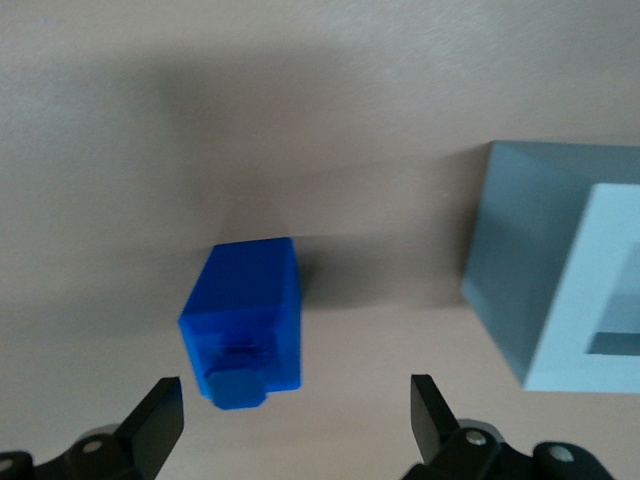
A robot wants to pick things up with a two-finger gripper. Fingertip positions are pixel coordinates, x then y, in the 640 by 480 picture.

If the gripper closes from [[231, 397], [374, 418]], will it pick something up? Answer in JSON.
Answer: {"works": false, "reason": "misses"}

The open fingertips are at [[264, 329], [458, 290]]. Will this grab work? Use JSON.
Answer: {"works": false, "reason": "finger_hits_object"}

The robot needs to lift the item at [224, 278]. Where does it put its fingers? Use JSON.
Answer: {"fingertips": [[160, 312], [331, 352]]}

